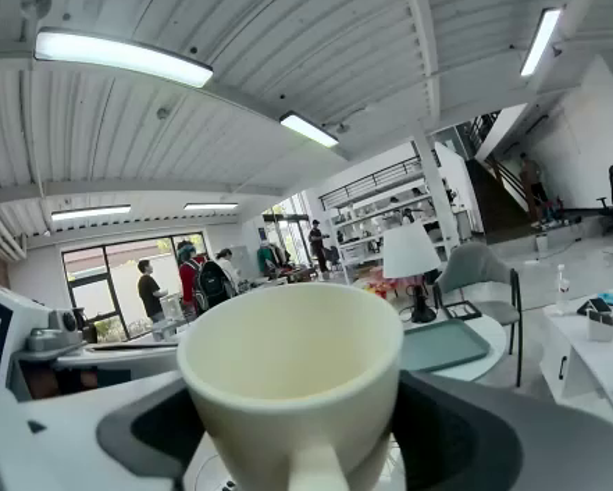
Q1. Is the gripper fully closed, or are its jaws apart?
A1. The gripper is not fully closed; its jaws are apart.

Q2. If I'm looking through this camera, how far away is the cream cup near (289, 383)? No need to be exact.
A2. Around 11 centimetres

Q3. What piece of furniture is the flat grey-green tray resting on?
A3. On a round white table.

Q4. Camera-to-surface at (427, 159) range? No need to be exact.
A4. Around 347 centimetres

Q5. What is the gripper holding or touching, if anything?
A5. The gripper appears to be holding a cream-coloured cup with a handle.

Q6. In the actual world, the cream cup near (289, 383) is how far from the surface at (325, 152)? No need to be exact.
A6. Around 415 centimetres

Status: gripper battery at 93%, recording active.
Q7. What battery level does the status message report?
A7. The status message reports a battery level of 93%.

Q8. how far away is the surface at (107, 327) from the camera in this shot
No need to be exact.
A8. Around 308 centimetres

